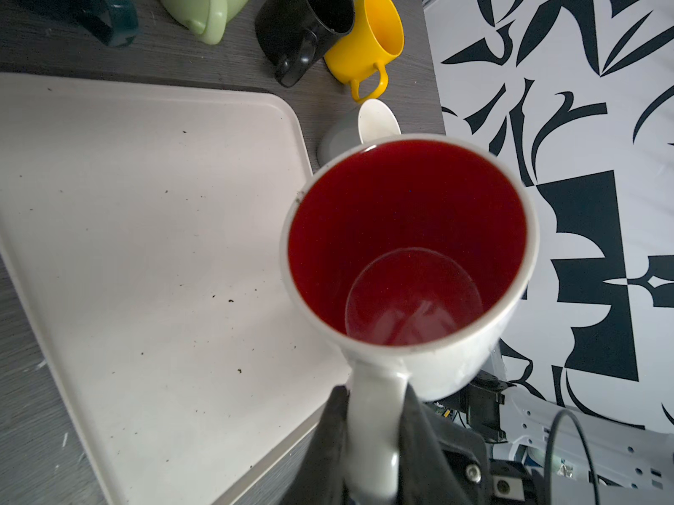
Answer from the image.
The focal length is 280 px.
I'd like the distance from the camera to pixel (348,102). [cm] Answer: 45
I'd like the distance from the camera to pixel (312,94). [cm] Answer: 41
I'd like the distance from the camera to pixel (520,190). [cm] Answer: 8
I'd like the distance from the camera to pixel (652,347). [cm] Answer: 51
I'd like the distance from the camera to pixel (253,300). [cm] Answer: 34
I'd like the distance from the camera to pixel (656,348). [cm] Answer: 50
